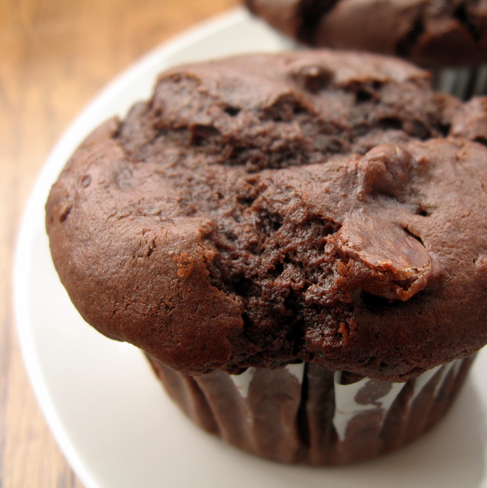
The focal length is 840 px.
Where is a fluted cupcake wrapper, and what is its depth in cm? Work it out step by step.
Pixel: (315, 410)
Edges: (181, 407), (444, 410)
Size in the image = sqrt((444 - 181)^2 + (410 - 407)^2) = 263 px
Actual size: about 5.4 cm
Distance = focal length * actual size / size in the image = 840 * 5.4 / 263 = 17.2 cm
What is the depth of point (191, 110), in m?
0.17
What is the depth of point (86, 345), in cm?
19.7
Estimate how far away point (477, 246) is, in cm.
15.5
